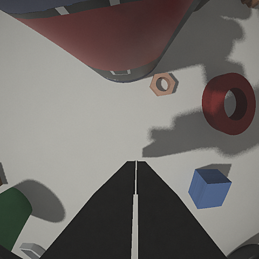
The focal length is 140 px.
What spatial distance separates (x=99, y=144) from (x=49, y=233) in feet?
0.693

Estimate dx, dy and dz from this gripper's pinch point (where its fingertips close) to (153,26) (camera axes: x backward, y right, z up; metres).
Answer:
(0.089, 0.000, 0.057)

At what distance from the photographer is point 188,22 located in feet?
0.351

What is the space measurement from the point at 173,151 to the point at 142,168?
4.9cm

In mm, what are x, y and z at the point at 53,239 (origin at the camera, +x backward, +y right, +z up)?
(-179, -145, -203)

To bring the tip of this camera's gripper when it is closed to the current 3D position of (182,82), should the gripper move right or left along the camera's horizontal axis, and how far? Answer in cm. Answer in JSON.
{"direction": "right", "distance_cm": 4.4}

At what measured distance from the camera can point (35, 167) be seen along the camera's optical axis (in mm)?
146

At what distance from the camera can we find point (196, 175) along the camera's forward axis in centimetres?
13.2

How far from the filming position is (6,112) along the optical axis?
0.438 ft

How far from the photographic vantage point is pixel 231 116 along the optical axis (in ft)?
0.406

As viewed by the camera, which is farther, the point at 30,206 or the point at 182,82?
the point at 30,206

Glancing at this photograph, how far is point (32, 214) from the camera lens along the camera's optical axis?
0.549 ft

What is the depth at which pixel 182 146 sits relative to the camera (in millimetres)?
134

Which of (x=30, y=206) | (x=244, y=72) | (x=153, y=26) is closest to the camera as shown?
(x=153, y=26)

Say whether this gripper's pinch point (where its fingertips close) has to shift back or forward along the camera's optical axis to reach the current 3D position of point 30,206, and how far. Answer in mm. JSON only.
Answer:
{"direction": "forward", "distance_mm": 41}

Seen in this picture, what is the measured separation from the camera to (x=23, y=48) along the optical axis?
0.384ft

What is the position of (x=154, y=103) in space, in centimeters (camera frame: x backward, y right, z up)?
(-12.6, 2.2, 2.4)

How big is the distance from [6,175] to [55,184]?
0.103m

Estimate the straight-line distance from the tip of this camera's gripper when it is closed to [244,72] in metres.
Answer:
0.160

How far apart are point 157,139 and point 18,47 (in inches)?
7.93

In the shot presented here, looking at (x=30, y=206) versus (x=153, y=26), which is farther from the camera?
(x=30, y=206)

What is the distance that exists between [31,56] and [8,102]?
0.065m

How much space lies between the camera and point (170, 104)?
0.413ft

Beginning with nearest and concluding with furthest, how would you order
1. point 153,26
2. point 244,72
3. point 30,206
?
1. point 153,26
2. point 244,72
3. point 30,206

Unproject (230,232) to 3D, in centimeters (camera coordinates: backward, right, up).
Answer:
(-16.6, 19.0, -19.9)

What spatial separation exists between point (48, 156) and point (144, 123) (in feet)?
0.377
